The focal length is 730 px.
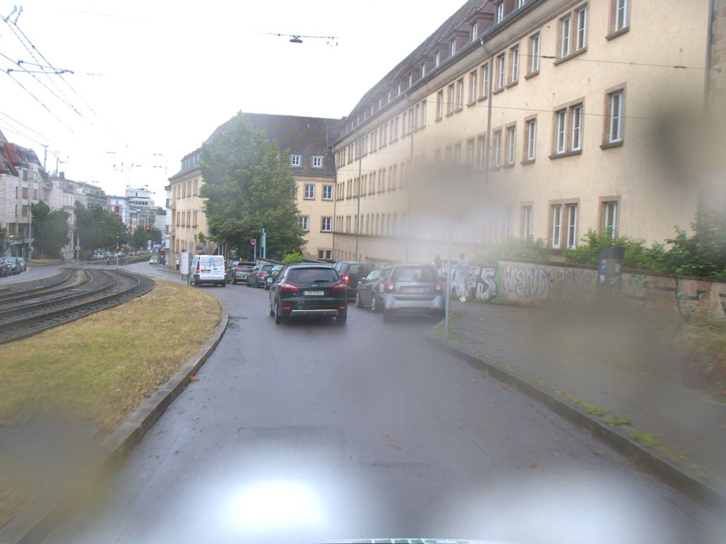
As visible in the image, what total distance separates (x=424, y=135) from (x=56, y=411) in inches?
1878

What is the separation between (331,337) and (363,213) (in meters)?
61.5

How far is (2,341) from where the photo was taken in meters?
11.9

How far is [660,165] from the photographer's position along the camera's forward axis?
23.9 meters

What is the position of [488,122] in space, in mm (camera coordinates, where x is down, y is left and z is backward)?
(-7659, -6752, -39253)

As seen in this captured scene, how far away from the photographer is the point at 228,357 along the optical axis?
1178 cm

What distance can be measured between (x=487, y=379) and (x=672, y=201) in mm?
16395

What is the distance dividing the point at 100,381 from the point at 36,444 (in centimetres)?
254

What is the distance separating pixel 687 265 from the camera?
1861 cm

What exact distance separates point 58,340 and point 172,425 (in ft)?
18.5

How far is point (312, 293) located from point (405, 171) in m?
41.3

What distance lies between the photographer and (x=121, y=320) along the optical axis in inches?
629

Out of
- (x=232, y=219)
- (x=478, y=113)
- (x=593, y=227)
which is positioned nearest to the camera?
(x=593, y=227)

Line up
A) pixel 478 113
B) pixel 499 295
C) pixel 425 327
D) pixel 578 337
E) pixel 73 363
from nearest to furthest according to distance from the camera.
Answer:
pixel 73 363, pixel 578 337, pixel 425 327, pixel 499 295, pixel 478 113

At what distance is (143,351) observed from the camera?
11124mm

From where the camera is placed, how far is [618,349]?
10.4 metres

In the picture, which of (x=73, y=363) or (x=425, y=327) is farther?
(x=425, y=327)

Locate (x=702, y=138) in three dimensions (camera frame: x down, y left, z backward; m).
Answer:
(-3.82, -10.15, -21.77)

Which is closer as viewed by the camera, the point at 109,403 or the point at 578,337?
the point at 109,403

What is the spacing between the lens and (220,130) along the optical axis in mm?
73173

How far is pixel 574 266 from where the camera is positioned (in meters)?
22.3

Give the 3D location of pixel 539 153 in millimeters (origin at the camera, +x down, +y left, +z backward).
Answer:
(-5101, -8006, -33091)
